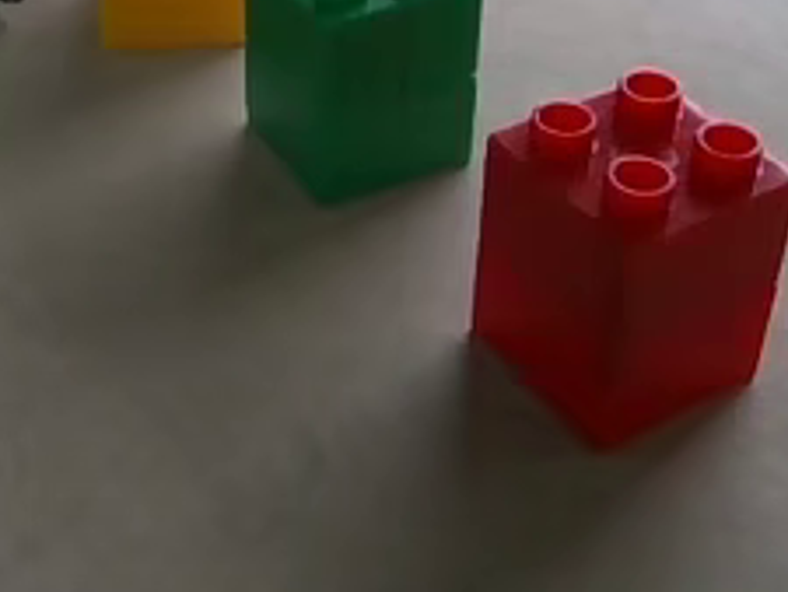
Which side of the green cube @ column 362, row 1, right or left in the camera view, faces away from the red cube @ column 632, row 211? Left
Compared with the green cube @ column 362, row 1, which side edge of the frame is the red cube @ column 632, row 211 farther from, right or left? Left
